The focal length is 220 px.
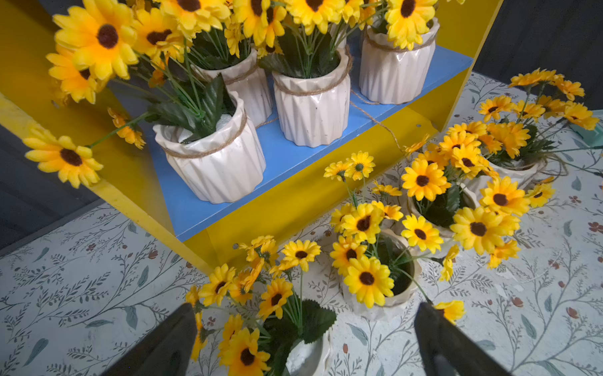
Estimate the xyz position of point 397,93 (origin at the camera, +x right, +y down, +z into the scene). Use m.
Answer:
(0.127, -0.117, 0.295)

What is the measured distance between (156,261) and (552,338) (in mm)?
547

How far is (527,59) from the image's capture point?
0.54 meters

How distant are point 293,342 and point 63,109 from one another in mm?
251

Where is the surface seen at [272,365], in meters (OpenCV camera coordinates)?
(-0.027, 0.154, 0.208)

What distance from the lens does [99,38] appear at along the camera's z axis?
0.364 ft

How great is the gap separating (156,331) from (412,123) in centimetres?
52.2

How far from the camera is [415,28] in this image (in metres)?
0.16

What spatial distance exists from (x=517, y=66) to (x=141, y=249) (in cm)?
92.1

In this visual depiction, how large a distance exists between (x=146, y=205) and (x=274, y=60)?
17.9 cm

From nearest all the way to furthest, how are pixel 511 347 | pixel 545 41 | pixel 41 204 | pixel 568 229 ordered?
pixel 511 347
pixel 568 229
pixel 41 204
pixel 545 41

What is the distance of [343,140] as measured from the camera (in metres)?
0.29

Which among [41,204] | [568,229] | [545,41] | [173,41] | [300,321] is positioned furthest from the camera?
[545,41]

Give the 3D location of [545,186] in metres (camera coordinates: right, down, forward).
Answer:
(0.375, -0.003, 0.340)

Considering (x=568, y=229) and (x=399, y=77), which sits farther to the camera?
(x=568, y=229)

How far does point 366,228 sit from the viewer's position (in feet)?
0.65

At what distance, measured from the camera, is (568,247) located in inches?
12.31

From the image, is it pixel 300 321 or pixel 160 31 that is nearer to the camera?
pixel 160 31

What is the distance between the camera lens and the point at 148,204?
0.21 m

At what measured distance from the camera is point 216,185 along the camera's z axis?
21.9 cm

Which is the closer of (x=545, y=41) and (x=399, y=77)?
(x=399, y=77)

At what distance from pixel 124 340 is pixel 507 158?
59.8cm

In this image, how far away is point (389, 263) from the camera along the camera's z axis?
0.26 meters
